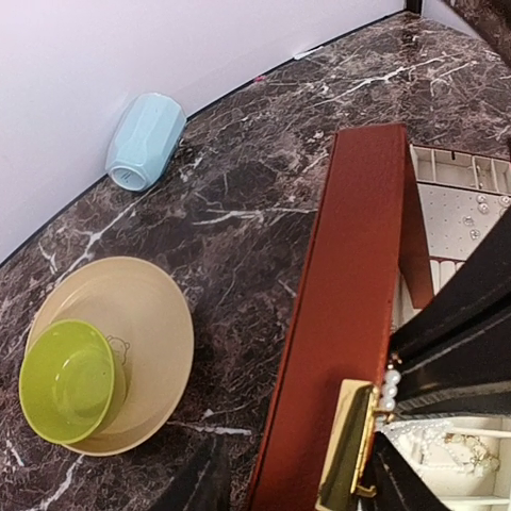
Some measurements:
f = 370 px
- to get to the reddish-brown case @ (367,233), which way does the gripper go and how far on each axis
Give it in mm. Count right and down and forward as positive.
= [+22, -49, +42]
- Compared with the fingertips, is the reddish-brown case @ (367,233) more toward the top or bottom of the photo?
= top
